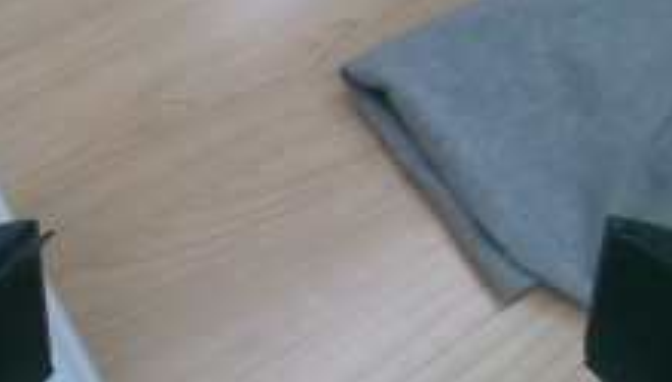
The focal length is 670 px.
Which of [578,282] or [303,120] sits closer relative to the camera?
[578,282]

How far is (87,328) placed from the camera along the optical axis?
0.829 feet

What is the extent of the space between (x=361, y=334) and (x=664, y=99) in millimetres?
155

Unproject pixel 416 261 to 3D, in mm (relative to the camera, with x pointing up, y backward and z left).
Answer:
(-30, -285, -33)

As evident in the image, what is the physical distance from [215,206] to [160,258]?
3.4 cm

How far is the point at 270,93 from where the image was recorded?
1.073 feet

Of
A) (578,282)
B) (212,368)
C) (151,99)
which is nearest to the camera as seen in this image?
(212,368)

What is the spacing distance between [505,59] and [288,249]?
129 millimetres

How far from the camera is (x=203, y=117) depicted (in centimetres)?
31.5

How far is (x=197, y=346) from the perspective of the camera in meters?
0.25

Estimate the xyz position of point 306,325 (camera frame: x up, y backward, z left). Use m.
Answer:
(-0.054, -0.264, 0.012)

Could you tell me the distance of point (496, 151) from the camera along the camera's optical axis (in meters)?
0.29

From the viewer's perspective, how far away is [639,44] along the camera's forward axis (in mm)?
306

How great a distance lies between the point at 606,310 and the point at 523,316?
0.612ft

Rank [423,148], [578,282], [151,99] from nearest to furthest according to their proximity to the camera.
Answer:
1. [578,282]
2. [423,148]
3. [151,99]

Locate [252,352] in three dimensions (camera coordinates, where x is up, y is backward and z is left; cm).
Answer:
(-6.3, -25.6, 3.3)

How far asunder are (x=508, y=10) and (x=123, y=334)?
0.730 feet

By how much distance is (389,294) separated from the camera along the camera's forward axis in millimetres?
276

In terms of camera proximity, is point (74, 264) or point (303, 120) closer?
point (74, 264)

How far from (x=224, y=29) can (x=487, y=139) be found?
0.484 ft

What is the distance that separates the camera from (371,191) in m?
0.30

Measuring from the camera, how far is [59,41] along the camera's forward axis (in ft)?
1.09

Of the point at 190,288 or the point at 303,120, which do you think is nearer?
the point at 190,288
